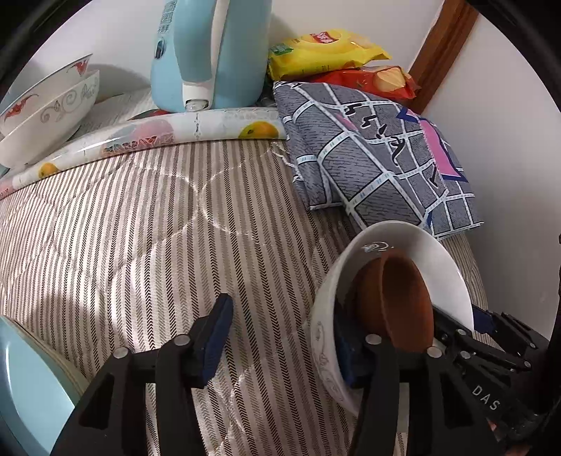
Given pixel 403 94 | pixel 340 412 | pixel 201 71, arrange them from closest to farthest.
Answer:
pixel 340 412 → pixel 201 71 → pixel 403 94

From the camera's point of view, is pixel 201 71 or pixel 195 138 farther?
pixel 195 138

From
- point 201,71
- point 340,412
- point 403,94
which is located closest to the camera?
point 340,412

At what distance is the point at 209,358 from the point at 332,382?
0.05 meters

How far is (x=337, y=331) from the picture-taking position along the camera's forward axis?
0.261 feet

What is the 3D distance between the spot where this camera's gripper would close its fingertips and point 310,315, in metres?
0.03

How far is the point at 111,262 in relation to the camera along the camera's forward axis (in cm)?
12.1

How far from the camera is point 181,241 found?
141 millimetres

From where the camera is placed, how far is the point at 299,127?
0.16 metres

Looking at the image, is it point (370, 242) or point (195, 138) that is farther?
point (195, 138)

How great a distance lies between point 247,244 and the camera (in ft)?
0.49

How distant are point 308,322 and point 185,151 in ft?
0.59

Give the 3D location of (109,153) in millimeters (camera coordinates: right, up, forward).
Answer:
(-163, 87, 149)

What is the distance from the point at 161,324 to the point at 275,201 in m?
0.12

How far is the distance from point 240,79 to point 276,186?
12.8 centimetres

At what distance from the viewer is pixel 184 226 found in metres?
0.15

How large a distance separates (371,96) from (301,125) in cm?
10.4

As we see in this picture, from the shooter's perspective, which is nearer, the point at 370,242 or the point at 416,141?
the point at 370,242

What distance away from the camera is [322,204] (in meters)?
0.17

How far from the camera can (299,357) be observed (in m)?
0.12

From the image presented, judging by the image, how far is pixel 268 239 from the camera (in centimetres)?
15.6

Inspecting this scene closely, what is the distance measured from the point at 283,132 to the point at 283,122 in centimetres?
1.7

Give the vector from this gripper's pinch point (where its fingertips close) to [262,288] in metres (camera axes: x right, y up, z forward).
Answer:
(-0.009, 0.006, 0.009)

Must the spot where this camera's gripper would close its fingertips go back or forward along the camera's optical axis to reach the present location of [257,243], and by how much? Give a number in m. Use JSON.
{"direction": "forward", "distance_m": 0.022}

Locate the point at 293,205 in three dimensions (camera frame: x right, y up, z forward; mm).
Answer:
(14, 31, 175)

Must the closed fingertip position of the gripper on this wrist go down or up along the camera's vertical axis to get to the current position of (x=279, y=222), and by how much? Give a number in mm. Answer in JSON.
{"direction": "up", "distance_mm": 51}

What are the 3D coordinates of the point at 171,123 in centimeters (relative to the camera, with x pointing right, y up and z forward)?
(-9.6, 10.9, 15.7)
